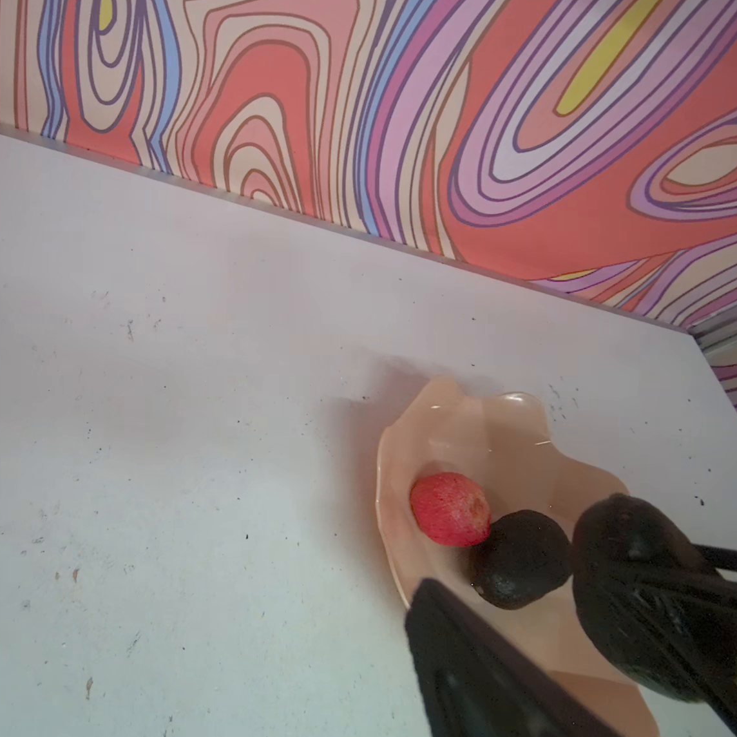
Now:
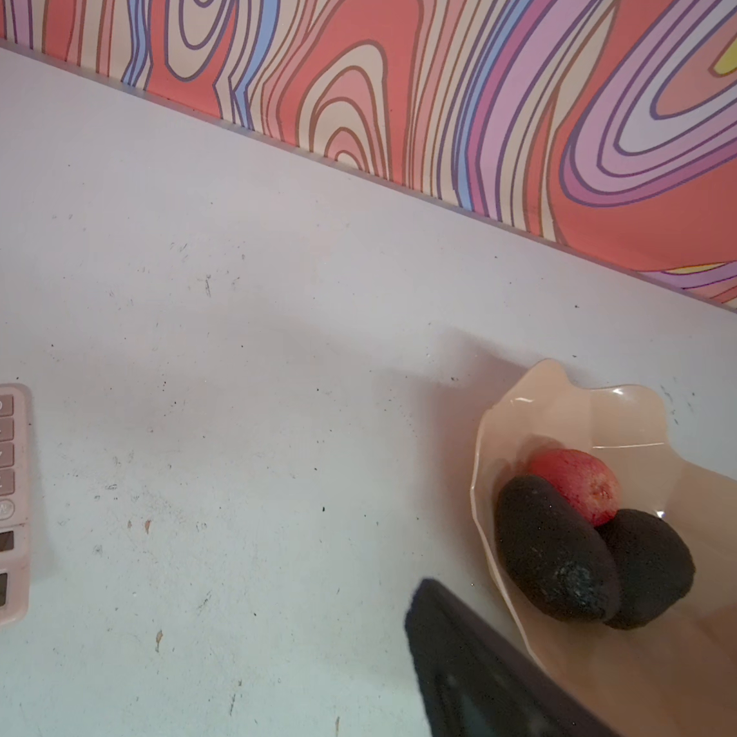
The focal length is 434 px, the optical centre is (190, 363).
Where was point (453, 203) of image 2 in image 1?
[362, 230]
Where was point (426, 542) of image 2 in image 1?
[344, 556]
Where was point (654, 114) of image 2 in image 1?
[517, 148]
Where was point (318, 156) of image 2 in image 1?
[235, 196]
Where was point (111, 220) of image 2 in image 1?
[32, 274]
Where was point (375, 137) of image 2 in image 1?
[284, 176]
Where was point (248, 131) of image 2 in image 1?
[167, 176]
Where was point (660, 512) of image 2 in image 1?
[546, 506]
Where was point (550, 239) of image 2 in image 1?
[450, 258]
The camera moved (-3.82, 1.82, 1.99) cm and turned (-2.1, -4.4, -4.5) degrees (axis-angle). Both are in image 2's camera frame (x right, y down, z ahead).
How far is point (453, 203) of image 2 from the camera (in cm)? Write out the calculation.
Match in image 1: (362, 230)
Lens distortion: small, but non-square pixels can throw off triangulation
Depth ≈ 54.3 cm
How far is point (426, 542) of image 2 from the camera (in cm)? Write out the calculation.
Match in image 1: (344, 556)
Lens distortion: small, but non-square pixels can throw off triangulation
Depth ≈ 33.2 cm
